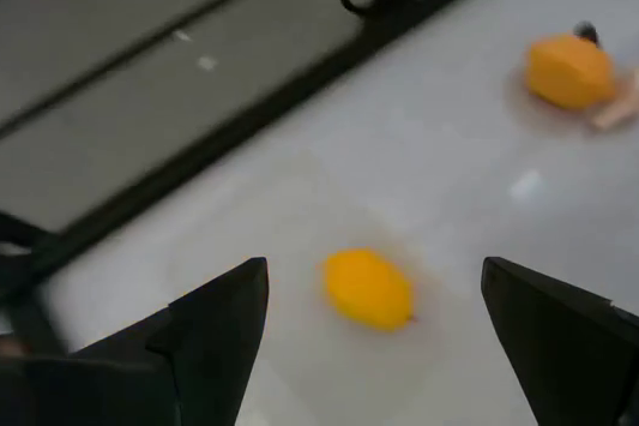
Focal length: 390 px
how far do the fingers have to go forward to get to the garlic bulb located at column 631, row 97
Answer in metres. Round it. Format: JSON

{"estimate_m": 0.24}

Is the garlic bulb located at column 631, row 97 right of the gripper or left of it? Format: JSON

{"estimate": "right"}

